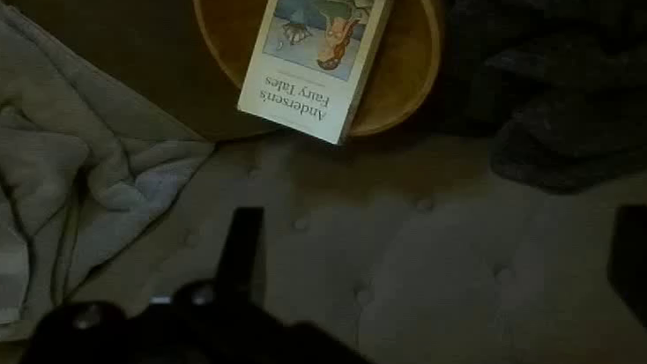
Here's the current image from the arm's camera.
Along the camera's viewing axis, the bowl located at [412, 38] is 698 millimeters out.
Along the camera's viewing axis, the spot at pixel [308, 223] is 843 millimeters out.
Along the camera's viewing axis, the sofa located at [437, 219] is 778 millimeters out.
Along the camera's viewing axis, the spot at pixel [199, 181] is 952 millimeters out.
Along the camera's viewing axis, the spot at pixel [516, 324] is 684 millimeters out.
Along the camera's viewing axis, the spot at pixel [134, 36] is 846 millimeters out.
